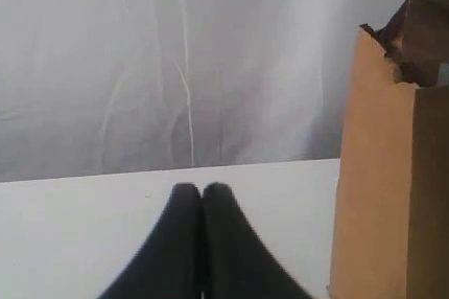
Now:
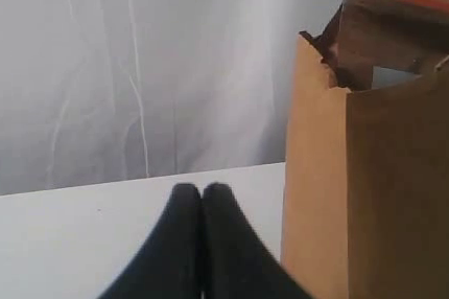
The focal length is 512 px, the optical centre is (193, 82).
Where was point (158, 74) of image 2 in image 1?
[206, 65]
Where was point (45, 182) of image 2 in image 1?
[94, 167]
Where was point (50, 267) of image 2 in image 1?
[99, 249]
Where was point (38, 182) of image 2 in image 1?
[87, 167]
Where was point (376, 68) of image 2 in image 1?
[442, 65]
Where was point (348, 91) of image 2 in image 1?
[416, 87]
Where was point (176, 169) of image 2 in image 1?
[221, 161]
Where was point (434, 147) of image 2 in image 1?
out of view
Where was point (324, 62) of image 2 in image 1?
[387, 56]
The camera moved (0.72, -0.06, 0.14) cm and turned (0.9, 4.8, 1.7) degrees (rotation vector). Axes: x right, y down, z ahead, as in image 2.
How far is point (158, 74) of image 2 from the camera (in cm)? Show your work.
In image 1: (206, 65)
Lens distortion: small
Without the rotation = (206, 65) rotated by (-0.9, -4.8, -1.7) degrees = (163, 73)
Shift in x = 163 - 158 = 5 px, too small to triangulate
Depth: about 77.7 cm
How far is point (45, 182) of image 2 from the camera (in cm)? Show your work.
In image 1: (94, 167)
Lens distortion: small
Without the rotation = (94, 167) rotated by (-0.9, -4.8, -1.7) degrees = (51, 181)
Shift in x = 51 - 45 = 6 px, too small to triangulate
Depth: about 79.7 cm
